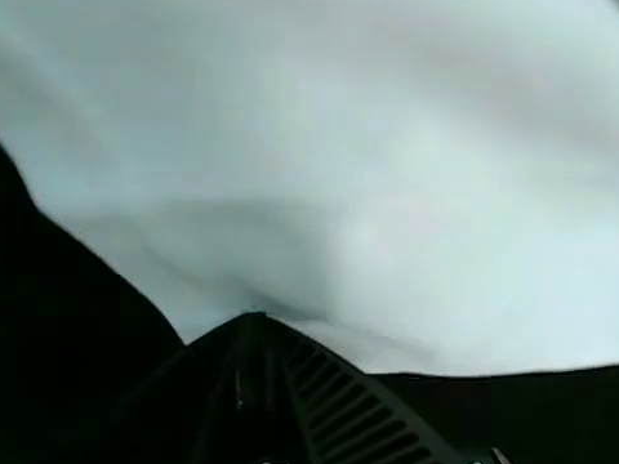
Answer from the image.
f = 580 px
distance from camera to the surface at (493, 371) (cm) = 16.5
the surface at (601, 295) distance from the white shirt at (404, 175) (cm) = 6.6
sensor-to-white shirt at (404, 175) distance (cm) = 14.4
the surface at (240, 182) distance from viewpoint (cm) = 14.0
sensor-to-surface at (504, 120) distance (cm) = 13.9
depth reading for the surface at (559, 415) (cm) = 17.7
